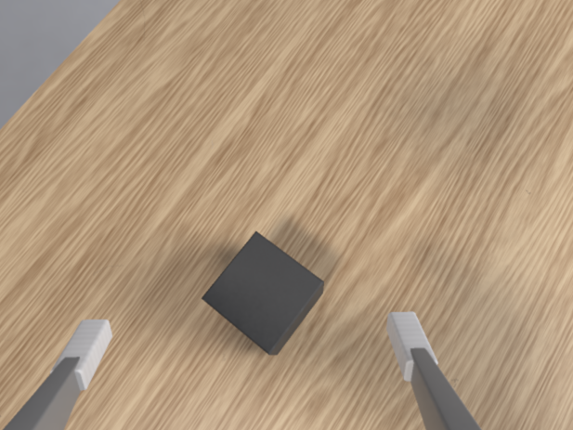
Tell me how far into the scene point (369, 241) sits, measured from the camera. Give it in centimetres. Close to 24.5 centimeters.
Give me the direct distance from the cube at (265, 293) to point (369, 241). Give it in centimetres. 7.7 centimeters or so.
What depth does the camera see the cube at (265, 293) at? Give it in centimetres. Estimated at 19.9 centimeters.
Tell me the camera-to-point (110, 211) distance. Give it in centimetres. 26.2 centimeters from the camera.
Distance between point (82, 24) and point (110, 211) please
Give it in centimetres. I'd say 134.8 centimeters.
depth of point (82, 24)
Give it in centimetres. I'd say 134.5 centimeters.
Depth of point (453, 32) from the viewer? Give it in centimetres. About 28.5 centimeters.
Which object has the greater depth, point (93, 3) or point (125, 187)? Point (93, 3) is further away.
